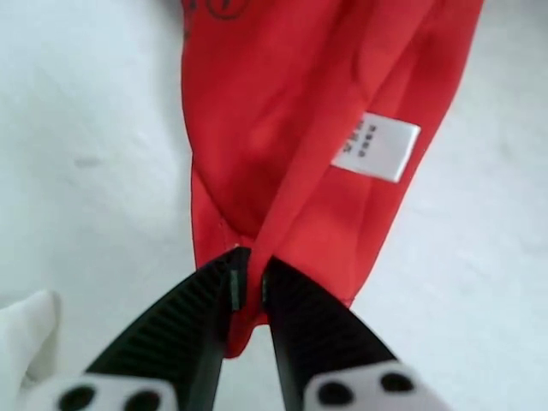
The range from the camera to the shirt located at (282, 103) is 5 inches.
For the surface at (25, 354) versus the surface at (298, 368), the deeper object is the surface at (25, 354).
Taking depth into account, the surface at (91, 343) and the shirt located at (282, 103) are 6 inches apart.
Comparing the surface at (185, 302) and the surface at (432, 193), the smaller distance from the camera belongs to the surface at (185, 302).
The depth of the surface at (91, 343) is 8 inches.
